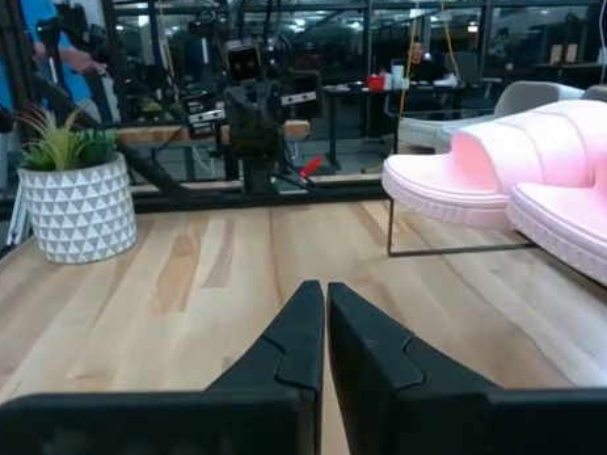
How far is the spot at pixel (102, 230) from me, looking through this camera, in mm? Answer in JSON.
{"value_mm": 550}
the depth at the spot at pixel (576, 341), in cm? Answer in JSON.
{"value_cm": 38.3}
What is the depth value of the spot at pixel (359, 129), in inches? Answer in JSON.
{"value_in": 176.4}
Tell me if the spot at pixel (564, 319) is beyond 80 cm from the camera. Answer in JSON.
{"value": false}
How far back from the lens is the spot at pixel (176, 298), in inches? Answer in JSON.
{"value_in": 18.2}
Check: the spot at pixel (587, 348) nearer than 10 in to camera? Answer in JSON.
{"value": false}
